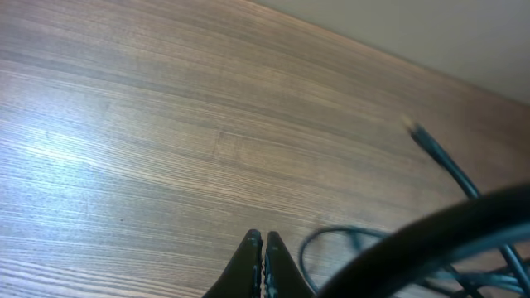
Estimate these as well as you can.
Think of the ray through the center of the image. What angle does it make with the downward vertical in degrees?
approximately 24°
